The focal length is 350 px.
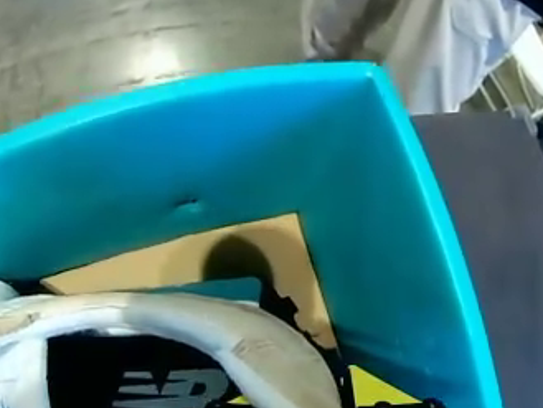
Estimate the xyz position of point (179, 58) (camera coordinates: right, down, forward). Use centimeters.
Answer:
(-35.2, -53.4, 117.3)

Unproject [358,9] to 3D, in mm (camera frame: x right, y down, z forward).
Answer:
(145, -364, 555)

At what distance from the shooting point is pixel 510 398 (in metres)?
0.231

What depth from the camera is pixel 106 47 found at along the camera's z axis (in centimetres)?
114.4

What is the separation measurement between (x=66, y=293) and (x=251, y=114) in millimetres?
176

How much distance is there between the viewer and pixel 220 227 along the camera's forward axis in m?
0.226

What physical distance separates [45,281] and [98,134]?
0.157m

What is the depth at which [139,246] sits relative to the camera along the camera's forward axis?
21.0cm

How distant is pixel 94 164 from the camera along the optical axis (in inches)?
4.46

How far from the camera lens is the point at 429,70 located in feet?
1.517

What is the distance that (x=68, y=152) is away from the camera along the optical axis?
0.101 meters

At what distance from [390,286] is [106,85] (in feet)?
4.112

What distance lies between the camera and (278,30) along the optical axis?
1.278 m

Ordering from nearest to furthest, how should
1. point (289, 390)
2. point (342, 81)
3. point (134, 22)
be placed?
1. point (289, 390)
2. point (342, 81)
3. point (134, 22)

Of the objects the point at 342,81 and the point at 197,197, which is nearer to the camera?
the point at 342,81

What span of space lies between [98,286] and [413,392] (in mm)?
196

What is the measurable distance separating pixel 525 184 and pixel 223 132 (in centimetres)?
33.8

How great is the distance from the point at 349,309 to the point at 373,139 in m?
0.106

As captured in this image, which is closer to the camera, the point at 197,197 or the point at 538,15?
the point at 197,197

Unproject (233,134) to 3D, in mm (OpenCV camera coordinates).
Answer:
(-14, -26, 128)

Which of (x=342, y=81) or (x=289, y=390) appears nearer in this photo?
(x=289, y=390)

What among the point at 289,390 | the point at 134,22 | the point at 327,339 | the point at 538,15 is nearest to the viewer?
the point at 289,390

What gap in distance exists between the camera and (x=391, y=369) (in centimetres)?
15.2
